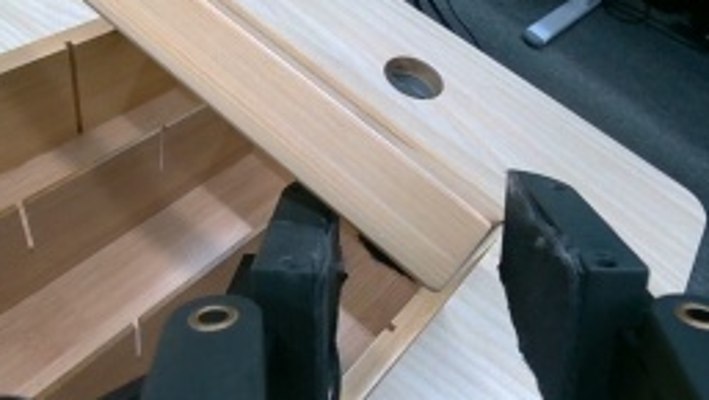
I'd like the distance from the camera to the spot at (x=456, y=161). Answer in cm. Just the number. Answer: 42.7
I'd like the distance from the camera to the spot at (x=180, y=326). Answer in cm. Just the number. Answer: 6.8
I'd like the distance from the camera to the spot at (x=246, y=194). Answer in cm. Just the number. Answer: 35.1
